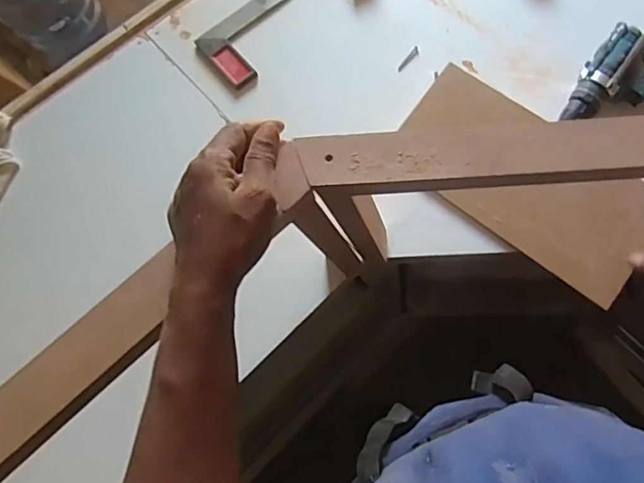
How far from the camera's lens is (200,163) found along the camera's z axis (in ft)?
1.26

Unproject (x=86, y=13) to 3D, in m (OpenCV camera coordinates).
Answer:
(-0.848, -0.852, 1.961)

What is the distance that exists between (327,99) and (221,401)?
0.53m

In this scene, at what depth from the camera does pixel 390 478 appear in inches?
14.55

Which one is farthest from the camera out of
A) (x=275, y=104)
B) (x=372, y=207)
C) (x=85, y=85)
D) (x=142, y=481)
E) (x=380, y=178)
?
(x=85, y=85)

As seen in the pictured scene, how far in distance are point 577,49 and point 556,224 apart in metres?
0.30

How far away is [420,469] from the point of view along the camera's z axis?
36.1 cm

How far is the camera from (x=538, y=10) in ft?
2.40

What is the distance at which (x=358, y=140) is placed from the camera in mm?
422

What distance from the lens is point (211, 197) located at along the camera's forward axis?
1.225 feet

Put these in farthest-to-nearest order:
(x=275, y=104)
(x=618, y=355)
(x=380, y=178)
(x=618, y=355), (x=275, y=104), (x=380, y=178)

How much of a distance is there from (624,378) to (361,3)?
1.12 m

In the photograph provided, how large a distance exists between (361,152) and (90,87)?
0.63 metres

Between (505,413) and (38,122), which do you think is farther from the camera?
(38,122)

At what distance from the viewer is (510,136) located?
390 millimetres

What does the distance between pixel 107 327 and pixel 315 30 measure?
0.58 metres

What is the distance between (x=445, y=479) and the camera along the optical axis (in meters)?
0.34

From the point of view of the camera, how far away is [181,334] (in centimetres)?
35.3

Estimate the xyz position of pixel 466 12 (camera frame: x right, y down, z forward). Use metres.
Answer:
(0.234, -0.375, 0.756)

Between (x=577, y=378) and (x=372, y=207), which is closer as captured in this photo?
(x=372, y=207)

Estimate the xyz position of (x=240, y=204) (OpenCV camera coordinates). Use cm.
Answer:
(-5.3, -2.8, 36.8)

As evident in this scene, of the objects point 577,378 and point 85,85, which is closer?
point 85,85

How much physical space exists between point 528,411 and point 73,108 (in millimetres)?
809
